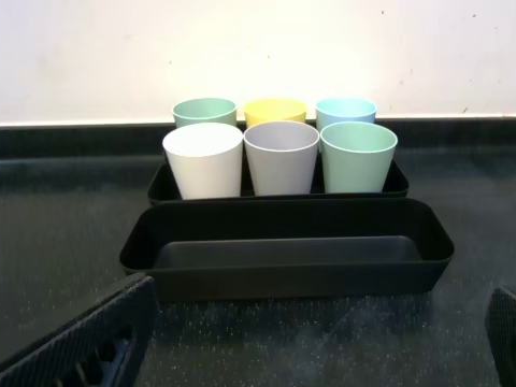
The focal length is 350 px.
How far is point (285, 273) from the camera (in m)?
0.265
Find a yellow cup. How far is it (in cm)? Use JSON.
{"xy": [271, 109], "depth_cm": 43.0}
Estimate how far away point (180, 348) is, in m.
0.246
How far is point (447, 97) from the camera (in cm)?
49.2
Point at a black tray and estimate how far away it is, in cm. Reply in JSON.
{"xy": [226, 248], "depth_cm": 33.3}
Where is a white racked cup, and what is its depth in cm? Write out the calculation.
Pixel: (201, 145)
Endpoints: (169, 160), (241, 160)
Size in pixels = 241 − 169 = 72 px
Physical size ≈ 6.6 cm
Distance from the camera = focal length × physical size ÷ size in pixels = 350 × 6.6 ÷ 72 = 32.1 cm
